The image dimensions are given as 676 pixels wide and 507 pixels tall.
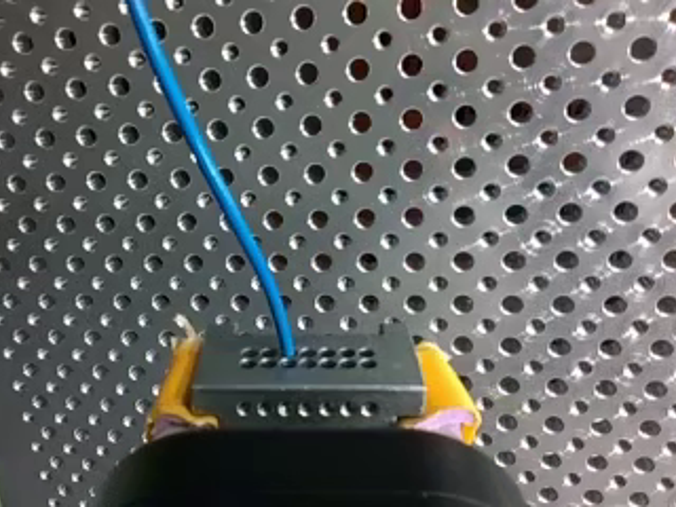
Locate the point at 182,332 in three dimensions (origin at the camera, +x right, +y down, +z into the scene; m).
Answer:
(-0.076, 0.039, 0.306)

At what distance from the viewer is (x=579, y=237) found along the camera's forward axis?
0.863 ft

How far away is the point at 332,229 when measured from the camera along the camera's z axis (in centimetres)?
27.6

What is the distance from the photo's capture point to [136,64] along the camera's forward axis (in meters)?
0.26

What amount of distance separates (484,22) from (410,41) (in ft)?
0.09

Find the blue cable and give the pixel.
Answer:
[216,180]

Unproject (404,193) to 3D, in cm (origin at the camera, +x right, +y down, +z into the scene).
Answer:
(2.7, -2.5, 26.6)

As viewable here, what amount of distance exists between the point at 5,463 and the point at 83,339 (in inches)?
4.30

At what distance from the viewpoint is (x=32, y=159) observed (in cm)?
28.5

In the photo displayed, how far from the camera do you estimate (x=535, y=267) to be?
0.27 meters

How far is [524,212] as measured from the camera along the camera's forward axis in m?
0.26

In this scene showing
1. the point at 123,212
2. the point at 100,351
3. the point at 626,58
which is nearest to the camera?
the point at 626,58

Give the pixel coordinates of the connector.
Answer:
(309, 366)

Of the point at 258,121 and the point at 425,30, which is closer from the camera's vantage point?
the point at 425,30

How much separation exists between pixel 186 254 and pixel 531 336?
158 mm

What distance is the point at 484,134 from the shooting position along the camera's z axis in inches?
9.95

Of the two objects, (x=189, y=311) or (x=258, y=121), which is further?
(x=189, y=311)

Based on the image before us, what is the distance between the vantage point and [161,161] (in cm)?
27.5

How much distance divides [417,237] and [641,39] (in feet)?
0.35
